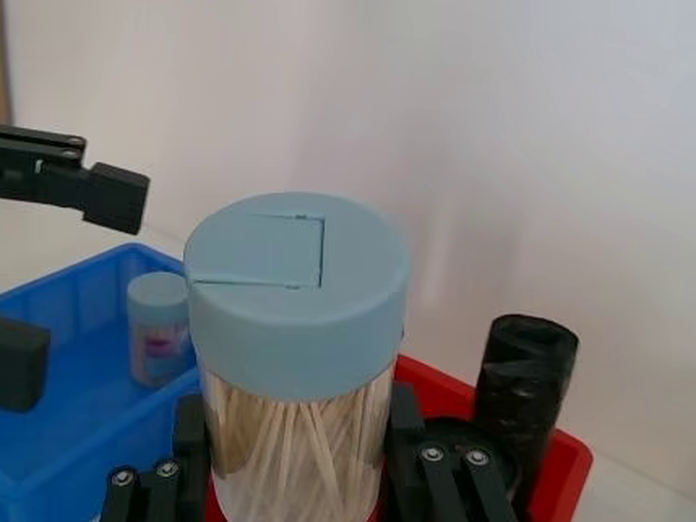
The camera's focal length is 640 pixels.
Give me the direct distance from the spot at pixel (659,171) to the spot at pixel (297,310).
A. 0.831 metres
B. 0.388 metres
B
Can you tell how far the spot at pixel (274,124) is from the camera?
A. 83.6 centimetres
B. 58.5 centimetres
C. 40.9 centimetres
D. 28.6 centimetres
B
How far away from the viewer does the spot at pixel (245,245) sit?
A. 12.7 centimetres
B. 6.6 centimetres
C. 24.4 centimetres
A
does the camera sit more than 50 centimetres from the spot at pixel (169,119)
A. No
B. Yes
B
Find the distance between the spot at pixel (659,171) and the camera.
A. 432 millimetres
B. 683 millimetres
A
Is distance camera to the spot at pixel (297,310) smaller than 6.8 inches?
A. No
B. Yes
B
